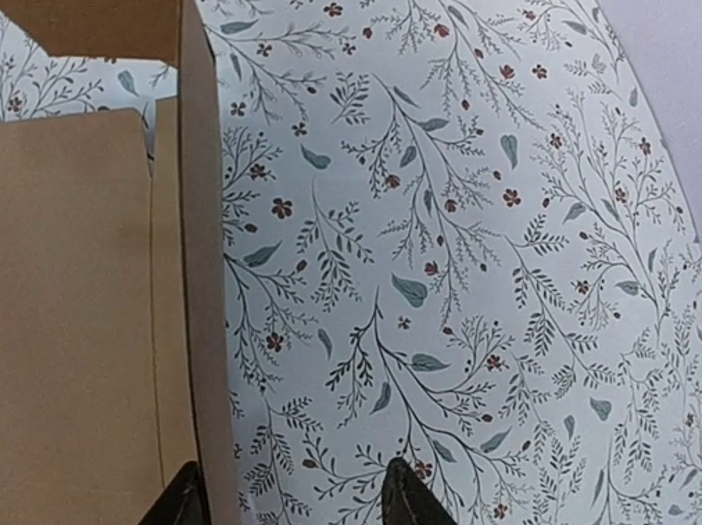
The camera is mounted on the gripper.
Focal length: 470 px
sideways offset the cardboard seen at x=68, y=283 vs gripper
[meters] A rough figure will do. Reply in plain English.
Answer:
Around 0.17 meters left.
Camera distance of the cardboard (meters)? A rough figure will do. Reply in plain English.
Answer:
Depth: 0.35 meters.
